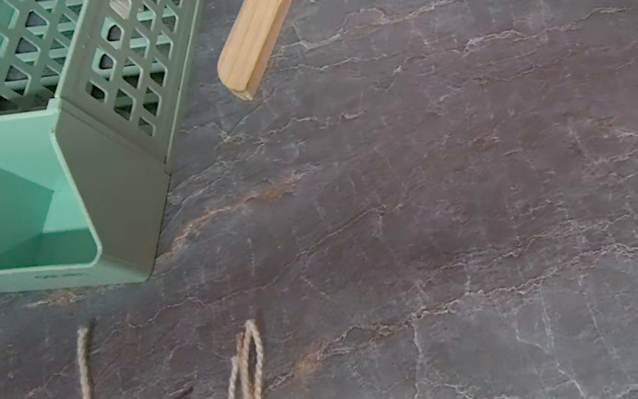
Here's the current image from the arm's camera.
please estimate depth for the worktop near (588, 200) 254 millimeters
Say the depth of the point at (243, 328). 311 millimeters
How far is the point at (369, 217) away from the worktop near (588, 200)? 129 millimeters
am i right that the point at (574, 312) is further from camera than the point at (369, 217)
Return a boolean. false
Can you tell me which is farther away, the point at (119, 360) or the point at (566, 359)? the point at (119, 360)
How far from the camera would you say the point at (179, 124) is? 372 millimeters
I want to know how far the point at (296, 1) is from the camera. 376 millimeters
